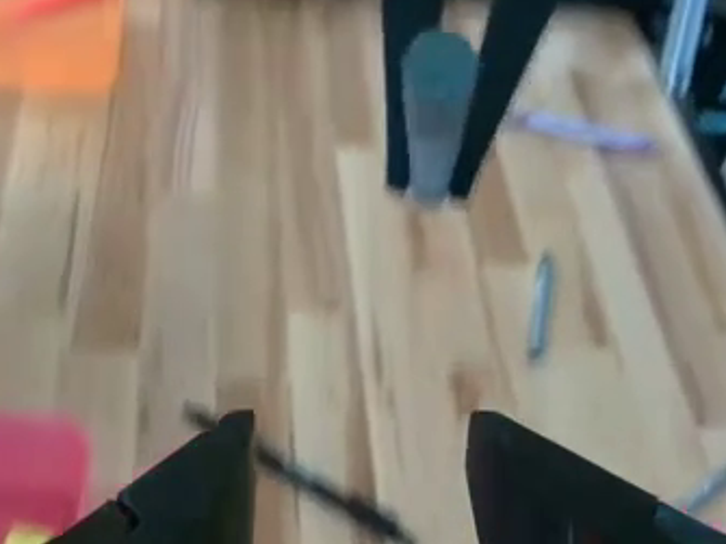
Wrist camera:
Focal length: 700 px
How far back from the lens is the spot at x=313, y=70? Estimated at 22.7 in.
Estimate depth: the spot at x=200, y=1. Maybe 23.3 in.
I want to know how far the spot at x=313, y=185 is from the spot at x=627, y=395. Roughly 10.1 in in a straight line.
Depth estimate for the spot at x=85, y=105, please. Roughly 19.6 in.
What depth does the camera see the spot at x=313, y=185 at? It's roughly 20.0 in from the lens.
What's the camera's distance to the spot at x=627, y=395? I'd say 18.4 in.
